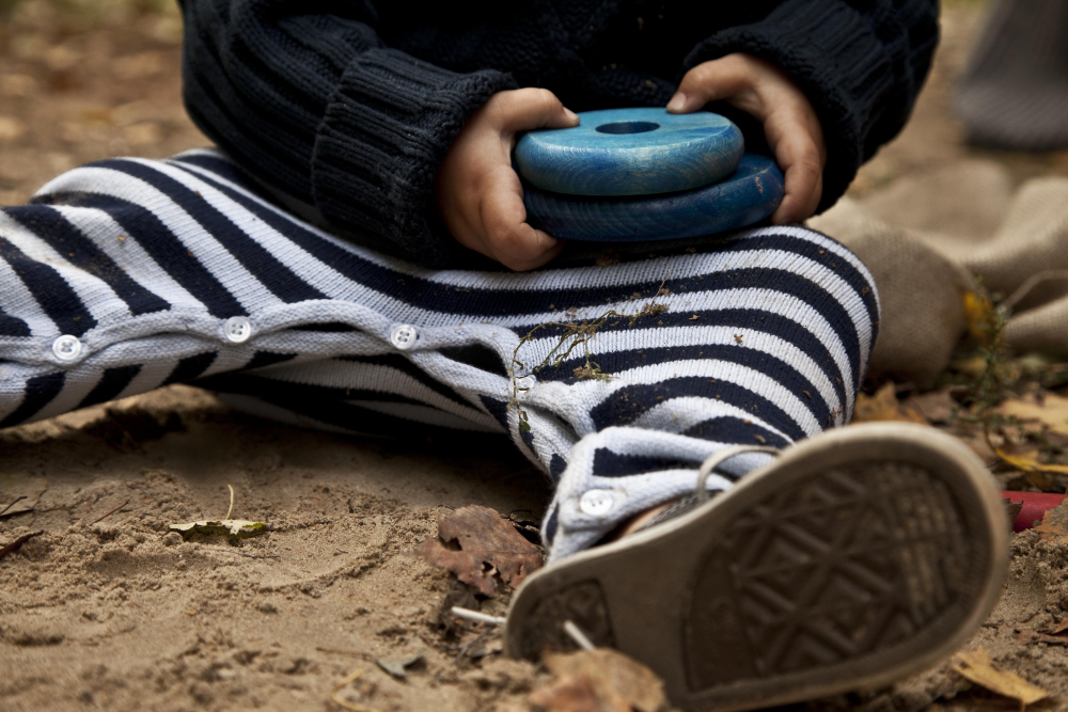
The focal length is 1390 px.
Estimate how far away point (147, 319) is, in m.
0.43
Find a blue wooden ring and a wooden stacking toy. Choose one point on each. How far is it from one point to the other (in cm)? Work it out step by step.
Blue wooden ring: at (662, 209), depth ≈ 41.8 cm
Wooden stacking toy: at (645, 177), depth ≈ 41.2 cm
Gap in the image plane ≈ 1.0 cm
Depth gap = 41.8 − 41.2 = 0.6 cm
Distance = √(gap in the image plane² + depth gap²) = √(1.0² + 0.6²) = 1.2 cm
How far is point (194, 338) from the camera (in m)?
0.44
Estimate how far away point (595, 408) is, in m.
0.40
